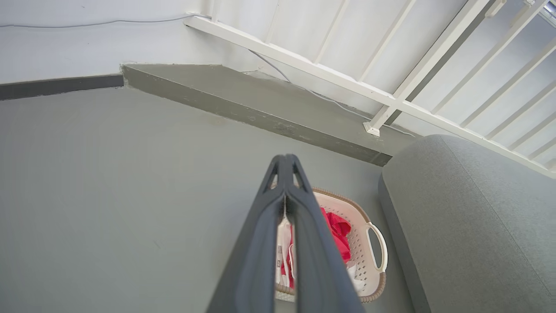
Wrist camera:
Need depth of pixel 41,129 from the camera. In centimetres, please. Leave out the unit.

51.4

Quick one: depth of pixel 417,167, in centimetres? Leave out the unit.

60.1

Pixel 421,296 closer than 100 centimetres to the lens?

Yes.

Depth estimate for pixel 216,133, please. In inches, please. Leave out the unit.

28.7

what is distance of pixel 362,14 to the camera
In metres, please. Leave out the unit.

0.813

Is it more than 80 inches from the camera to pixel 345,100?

No.

